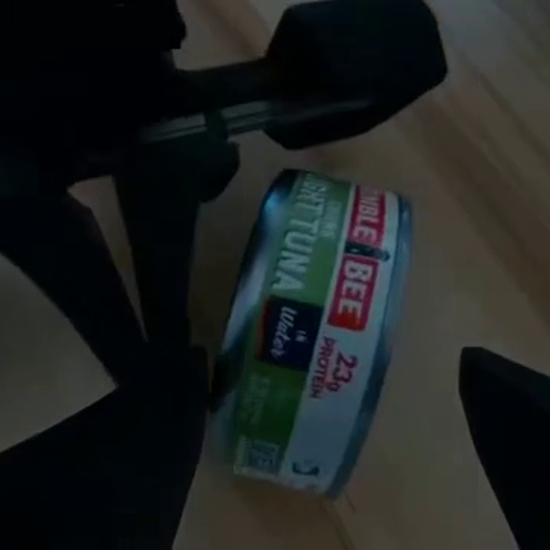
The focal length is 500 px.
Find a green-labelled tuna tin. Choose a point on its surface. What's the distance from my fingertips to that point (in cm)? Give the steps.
Where the fingertips would meet: at (334, 362), depth ≈ 10.9 cm
Green-labelled tuna tin: at (304, 358), depth ≈ 10.6 cm
Forward = object depth - fingertip depth = 10.6 - 10.9 = -0.3 cm
Right of the fingertips ≈ -0.7 cm
Down from the fingertips ≈ -0.1 cm
Straight-line distance = sqrt(forward^2 + right^2 + down^2) = sqrt((-0.3)^2 + (-0.7)^2 + (-0.1)^2) = 0.8 cm
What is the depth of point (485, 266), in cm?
20.5
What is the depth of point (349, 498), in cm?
17.2
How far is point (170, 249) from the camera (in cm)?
13.2
